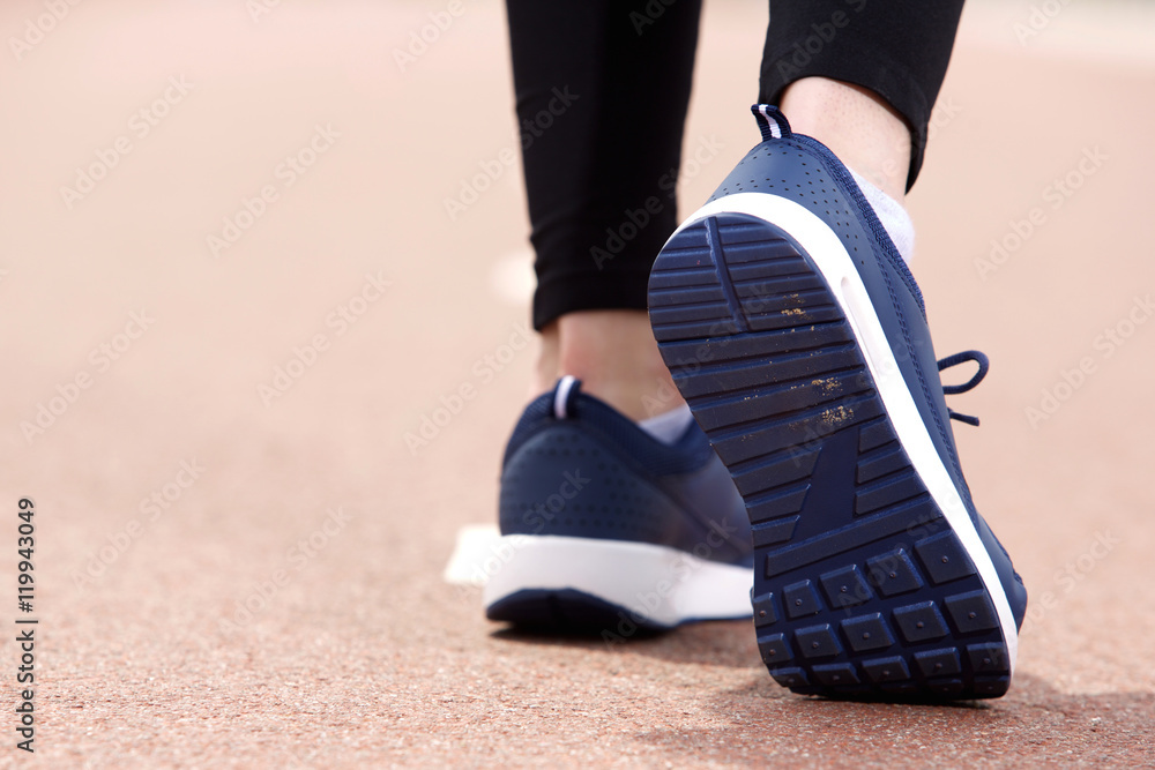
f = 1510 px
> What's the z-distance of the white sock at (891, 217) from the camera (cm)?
63.8 centimeters
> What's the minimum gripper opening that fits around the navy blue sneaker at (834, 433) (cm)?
10.7 centimeters
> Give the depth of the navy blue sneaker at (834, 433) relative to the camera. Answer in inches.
23.8 inches
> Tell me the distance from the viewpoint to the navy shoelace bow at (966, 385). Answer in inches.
27.0 inches
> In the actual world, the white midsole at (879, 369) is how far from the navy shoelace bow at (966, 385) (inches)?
3.9 inches
